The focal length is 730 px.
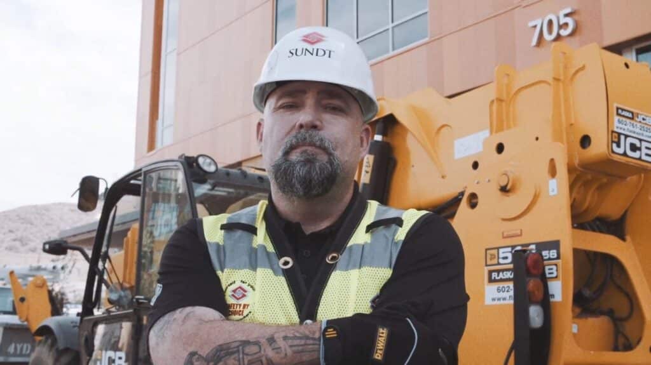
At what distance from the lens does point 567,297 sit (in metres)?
3.13

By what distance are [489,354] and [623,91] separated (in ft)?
4.61

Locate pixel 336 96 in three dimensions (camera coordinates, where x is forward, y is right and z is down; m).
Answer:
(2.35, 0.04, -0.28)

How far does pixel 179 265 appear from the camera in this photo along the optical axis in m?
2.18

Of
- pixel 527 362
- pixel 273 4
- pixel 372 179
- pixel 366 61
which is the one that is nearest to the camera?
pixel 366 61

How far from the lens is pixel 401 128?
177 inches

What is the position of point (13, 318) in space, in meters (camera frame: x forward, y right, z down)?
(10.73, -4.60, 2.01)

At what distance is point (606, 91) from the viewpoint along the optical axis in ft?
11.2

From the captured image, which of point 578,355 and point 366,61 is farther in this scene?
point 578,355

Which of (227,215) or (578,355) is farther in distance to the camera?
(578,355)

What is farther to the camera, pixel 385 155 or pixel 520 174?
pixel 385 155

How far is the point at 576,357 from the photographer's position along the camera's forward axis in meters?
3.29

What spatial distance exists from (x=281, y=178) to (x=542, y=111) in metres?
1.84

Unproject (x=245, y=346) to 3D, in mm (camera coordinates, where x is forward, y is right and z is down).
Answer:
(1907, -211, 429)

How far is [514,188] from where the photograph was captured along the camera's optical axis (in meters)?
3.45

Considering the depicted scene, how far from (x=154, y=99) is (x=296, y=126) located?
1600cm

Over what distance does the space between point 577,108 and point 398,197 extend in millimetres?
1288

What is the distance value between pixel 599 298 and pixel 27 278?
10581 mm

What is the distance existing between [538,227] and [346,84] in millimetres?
1427

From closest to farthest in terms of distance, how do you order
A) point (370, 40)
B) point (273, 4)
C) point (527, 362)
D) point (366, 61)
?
point (366, 61) < point (527, 362) < point (370, 40) < point (273, 4)

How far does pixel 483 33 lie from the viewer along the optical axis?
30.1ft

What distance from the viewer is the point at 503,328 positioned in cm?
334

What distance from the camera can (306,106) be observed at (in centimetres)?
231
